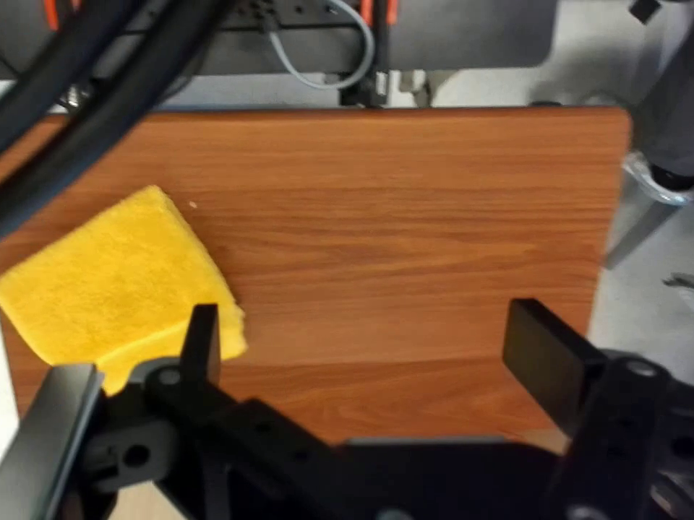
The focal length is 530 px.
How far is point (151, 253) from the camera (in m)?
0.45
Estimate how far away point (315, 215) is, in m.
0.48
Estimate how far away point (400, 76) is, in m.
0.50
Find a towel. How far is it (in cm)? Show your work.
Location: (97, 298)
Endpoints: (44, 361), (211, 258)
Apparent size = sqrt((211 - 44)^2 + (361 - 258)^2) = 196 px
Actual size ≈ 17.5 cm
Distance = focal length * actual size / apparent size = 530 * 17.5 / 196 = 47.3 cm
